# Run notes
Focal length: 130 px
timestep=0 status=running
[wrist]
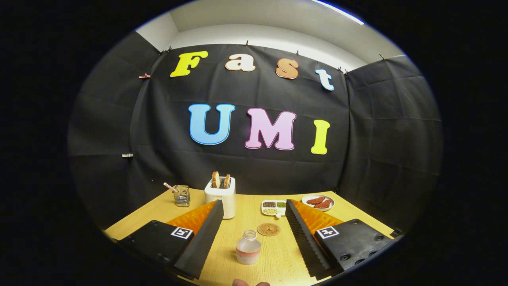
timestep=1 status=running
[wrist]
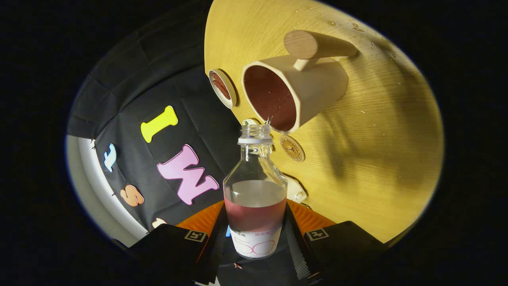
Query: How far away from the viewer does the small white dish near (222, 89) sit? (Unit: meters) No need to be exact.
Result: Approximately 0.52 m.
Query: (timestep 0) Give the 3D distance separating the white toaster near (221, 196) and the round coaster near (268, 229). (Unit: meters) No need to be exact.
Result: Approximately 0.24 m.
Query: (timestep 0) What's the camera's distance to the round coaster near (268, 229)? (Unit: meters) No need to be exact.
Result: Approximately 0.42 m.
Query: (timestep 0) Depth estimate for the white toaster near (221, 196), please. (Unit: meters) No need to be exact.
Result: Approximately 0.45 m.
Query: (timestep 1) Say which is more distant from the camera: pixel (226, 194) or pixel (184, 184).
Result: Pixel (184, 184).
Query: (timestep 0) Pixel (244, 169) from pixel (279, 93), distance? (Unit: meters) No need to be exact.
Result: Approximately 0.66 m.
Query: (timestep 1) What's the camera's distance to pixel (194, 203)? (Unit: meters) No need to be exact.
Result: Approximately 0.69 m.
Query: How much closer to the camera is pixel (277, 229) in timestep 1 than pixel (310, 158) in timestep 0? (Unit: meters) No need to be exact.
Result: 0.84 m.
